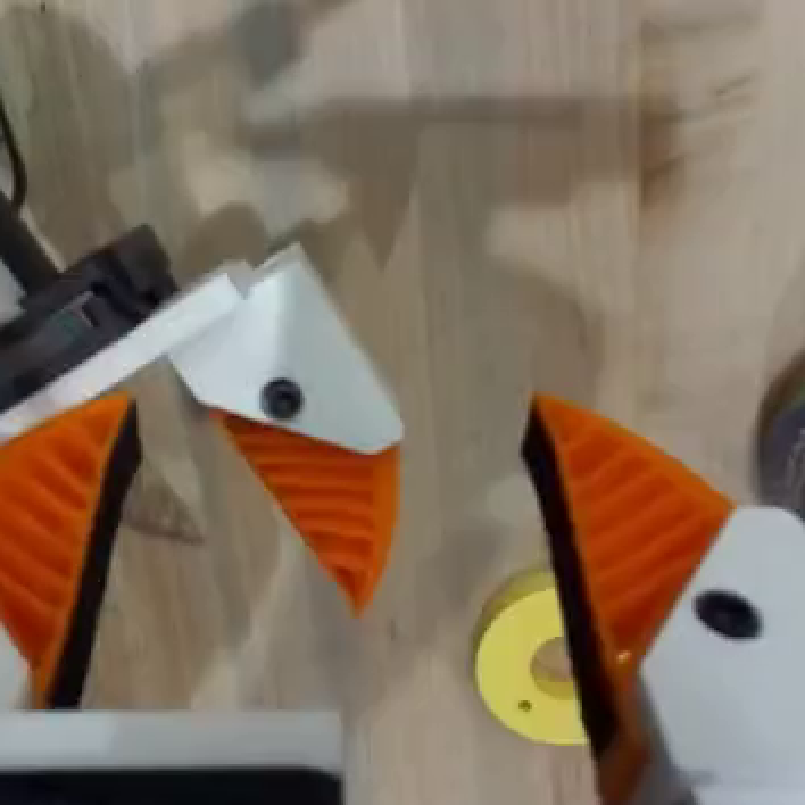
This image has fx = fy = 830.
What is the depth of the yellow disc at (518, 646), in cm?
42.8
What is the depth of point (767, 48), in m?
0.33
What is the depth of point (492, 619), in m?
0.40
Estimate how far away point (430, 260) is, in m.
0.36
